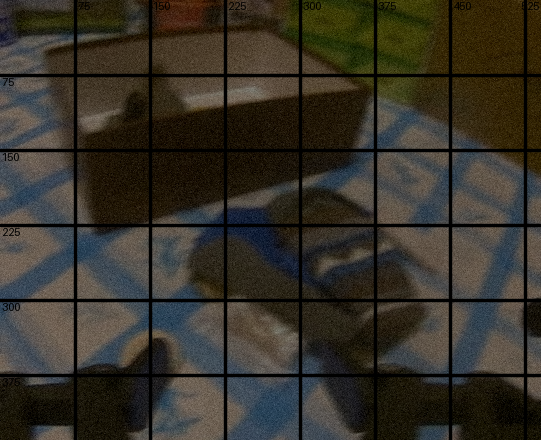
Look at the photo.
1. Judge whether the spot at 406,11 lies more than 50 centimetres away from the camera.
yes
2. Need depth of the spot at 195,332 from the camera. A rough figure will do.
34 centimetres
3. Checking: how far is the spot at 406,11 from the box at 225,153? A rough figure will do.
48 centimetres
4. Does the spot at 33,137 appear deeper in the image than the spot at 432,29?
no
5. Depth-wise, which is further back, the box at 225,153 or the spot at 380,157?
the spot at 380,157
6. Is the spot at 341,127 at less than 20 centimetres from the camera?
no
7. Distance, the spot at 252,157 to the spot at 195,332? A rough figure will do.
20 centimetres
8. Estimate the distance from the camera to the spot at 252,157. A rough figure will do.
46 centimetres
